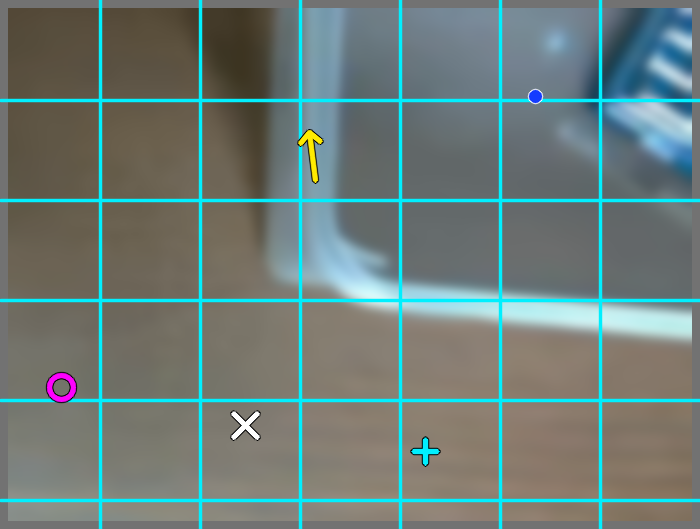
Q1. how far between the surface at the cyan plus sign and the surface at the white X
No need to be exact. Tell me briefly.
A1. ~0.06 meters

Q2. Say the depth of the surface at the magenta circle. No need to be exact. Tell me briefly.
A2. Roughly 0.30 meters.

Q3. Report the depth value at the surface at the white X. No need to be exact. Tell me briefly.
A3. Estimated at 0.32 meters.

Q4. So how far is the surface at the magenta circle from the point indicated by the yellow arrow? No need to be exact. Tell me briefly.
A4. Just about 0.11 meters.

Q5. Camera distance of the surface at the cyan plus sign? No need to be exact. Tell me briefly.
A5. Close to 0.33 meters.

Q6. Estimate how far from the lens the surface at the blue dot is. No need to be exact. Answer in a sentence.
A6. I'd say 0.35 meters.

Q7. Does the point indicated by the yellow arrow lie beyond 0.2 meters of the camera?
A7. yes

